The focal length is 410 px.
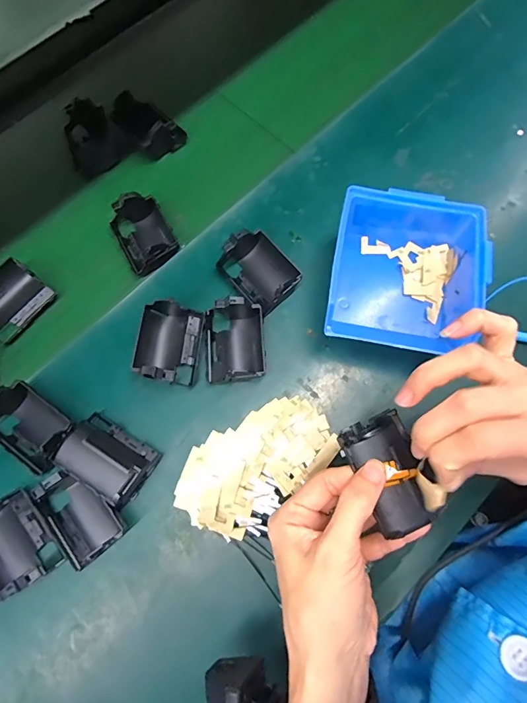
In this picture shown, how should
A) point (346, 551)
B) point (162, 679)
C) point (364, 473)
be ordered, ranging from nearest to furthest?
point (346, 551), point (364, 473), point (162, 679)

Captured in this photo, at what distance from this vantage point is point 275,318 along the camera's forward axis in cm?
38.6

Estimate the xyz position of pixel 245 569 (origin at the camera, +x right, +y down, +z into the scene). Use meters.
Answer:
(-0.015, 0.177, 0.329)

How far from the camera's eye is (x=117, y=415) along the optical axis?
359 millimetres

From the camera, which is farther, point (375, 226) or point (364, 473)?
point (375, 226)

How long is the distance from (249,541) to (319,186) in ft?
1.155

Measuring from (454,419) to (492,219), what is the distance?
1.018 ft

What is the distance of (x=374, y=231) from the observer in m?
0.408

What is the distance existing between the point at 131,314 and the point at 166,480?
15.9cm

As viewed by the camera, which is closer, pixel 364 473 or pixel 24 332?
pixel 364 473

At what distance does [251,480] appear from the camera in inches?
13.24

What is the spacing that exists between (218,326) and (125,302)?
0.318ft

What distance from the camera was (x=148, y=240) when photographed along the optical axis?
1.365 feet

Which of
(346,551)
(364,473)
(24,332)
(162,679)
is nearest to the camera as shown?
(346,551)

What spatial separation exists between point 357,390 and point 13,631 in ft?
1.125

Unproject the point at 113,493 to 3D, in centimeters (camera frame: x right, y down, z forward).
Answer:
(-11.5, 10.9, 31.1)

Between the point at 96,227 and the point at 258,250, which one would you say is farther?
the point at 96,227

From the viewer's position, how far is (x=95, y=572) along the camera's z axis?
328mm

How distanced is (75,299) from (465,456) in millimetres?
363

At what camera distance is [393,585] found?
33.1cm

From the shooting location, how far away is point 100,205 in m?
0.431

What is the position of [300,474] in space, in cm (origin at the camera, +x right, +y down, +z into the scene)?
(3.1, 10.4, 34.2)

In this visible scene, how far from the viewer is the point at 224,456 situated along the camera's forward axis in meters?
0.341
